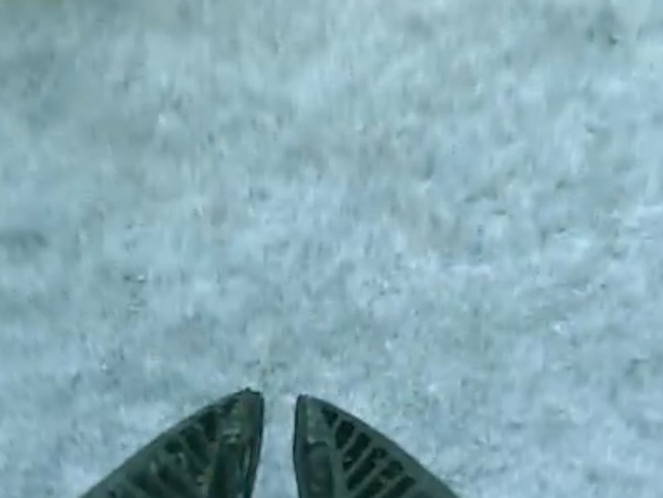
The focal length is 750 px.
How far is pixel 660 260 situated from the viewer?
133mm

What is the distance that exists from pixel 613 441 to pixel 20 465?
0.105 meters

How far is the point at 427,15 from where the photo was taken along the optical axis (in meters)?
0.144

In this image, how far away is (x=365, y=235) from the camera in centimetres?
13.8

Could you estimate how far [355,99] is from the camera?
0.467 feet

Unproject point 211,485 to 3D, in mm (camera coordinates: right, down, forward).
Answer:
(-16, 32, 101)

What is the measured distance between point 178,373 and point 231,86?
0.055 metres

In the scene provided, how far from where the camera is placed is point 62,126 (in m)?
0.146

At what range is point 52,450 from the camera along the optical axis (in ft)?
0.446

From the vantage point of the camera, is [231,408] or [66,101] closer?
[231,408]

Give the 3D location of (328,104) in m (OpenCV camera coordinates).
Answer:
(0.000, -0.027, 0.143)

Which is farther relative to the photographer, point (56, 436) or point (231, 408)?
point (56, 436)

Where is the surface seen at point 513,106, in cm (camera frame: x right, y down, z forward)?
(3.3, -2.6, 14.0)

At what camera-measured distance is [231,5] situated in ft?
0.484

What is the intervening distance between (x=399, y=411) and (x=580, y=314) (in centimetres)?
3.6

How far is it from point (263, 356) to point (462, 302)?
0.122 feet

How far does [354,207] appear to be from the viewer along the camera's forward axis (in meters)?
0.139

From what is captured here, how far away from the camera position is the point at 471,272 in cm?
13.6

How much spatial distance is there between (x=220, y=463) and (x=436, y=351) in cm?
4.6

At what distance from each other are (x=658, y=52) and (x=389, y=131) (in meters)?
0.051

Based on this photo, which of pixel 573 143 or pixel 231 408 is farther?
pixel 573 143
